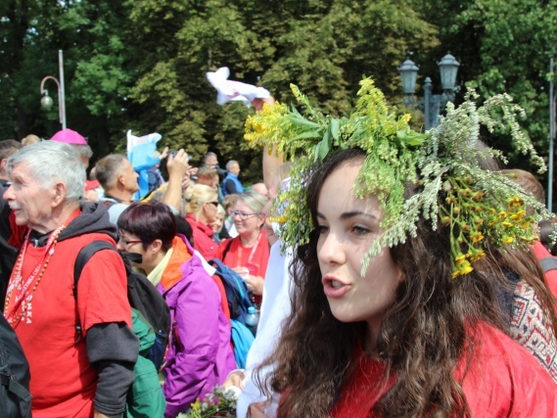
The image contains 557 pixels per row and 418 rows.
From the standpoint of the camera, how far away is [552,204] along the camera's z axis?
28295 mm

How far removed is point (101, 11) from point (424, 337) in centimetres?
3167

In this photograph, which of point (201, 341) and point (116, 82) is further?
point (116, 82)

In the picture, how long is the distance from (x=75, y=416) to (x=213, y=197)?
4.15 metres

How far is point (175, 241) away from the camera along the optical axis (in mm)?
4202

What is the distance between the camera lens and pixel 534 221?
5.81ft

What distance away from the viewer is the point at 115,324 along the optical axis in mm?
2776

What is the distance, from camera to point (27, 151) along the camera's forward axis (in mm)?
2996

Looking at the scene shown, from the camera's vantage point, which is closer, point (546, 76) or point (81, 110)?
point (546, 76)

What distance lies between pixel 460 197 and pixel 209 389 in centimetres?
261

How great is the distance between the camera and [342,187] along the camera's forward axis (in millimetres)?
1651

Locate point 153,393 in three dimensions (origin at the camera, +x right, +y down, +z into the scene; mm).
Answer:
(-538, 791, 3031)

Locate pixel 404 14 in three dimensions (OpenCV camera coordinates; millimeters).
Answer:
(4608, -7108, 25586)

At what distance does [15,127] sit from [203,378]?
3302 centimetres

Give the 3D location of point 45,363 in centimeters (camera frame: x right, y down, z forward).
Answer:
(-92, 61, 280)

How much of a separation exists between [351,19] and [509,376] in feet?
82.1

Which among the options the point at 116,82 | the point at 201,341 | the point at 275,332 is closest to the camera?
the point at 275,332

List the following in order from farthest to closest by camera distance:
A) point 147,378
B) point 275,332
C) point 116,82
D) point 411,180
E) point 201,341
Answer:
1. point 116,82
2. point 201,341
3. point 147,378
4. point 275,332
5. point 411,180

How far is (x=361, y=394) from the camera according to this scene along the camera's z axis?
169 cm

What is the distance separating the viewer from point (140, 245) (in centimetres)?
399

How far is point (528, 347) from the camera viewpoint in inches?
82.9

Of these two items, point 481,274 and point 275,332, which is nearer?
point 481,274

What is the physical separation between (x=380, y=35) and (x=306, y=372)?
81.7 ft
